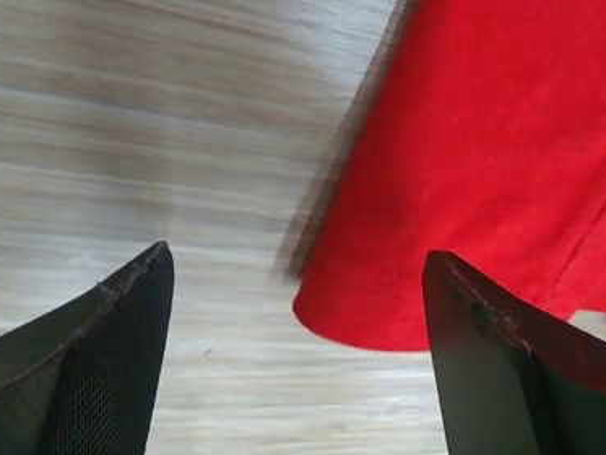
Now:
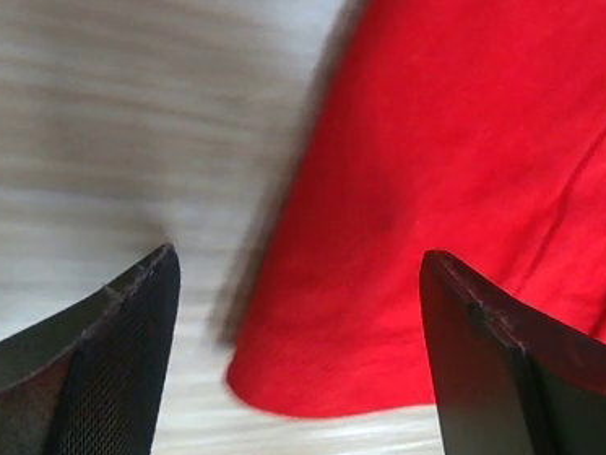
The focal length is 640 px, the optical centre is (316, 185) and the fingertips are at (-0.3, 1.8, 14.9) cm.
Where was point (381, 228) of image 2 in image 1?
[454, 163]
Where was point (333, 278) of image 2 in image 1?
[406, 210]
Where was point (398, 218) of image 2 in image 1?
[471, 154]
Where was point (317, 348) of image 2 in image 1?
[388, 279]
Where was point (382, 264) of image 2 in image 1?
[453, 199]
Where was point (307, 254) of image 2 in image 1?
[380, 185]
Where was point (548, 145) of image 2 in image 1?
out of view
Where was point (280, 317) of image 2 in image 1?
[350, 248]
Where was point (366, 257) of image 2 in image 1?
[436, 192]
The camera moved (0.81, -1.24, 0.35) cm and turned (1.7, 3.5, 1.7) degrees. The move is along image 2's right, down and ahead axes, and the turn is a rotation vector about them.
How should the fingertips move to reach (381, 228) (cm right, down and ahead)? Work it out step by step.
In image 1: (454, 163)
Lens distortion: small
Corrected for the turn = (454, 163) rotated by (-1.7, -3.5, -1.7) degrees = (413, 179)
Parallax in y = 179 - 228 = -49 px
Pixels from centre = 179 - 185 = -6 px
Depth = (focal length * move down - pixels from centre * move ahead) / parallax = (640 * (-1.24) - (-6) * 0.35) / (-49) = (-793.6 - (-2.1)) / (-49) = -791.5 / (-49) = 16.2 cm
Right of the camera = (x - centre x) * depth / focal length = (381 - 316) * 16.2 / 640 = 1.6 cm
Down from the camera = (y - centre y) * depth / focal length = (228 - 185) * 16.2 / 640 = 1.1 cm
From the fingertips = (right, down, depth) - fingertips = (1.6, 1.1, 16.2) - (-0.3, 1.8, 14.9) = (1.9, -0.7, 1.3) cm
Is that point where the fingertips would close? maybe
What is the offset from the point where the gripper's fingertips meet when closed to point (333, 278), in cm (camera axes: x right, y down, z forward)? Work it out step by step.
In image 1: (406, 210)
Lens distortion: small
Corrected for the turn = (406, 210) rotated by (-1.7, -3.5, -1.7) degrees = (368, 227)
Parallax in y = 227 - 278 = -51 px
Pixels from centre = 227 - 185 = 42 px
Depth = (focal length * move down - pixels from centre * move ahead) / parallax = (640 * (-1.24) - 42 * 0.35) / (-51) = (-793.6 - 14.7) / (-51) = -808.3 / (-51) = 15.8 cm
Right of the camera = (x - centre x) * depth / focal length = (333 - 316) * 15.8 / 640 = 0.4 cm
Down from the camera = (y - centre y) * depth / focal length = (278 - 185) * 15.8 / 640 = 2.3 cm
From the fingertips = (right, down, depth) - fingertips = (0.4, 2.3, 15.8) - (-0.3, 1.8, 14.9) = (0.7, 0.5, 0.9) cm
Is that point where the fingertips would close? maybe
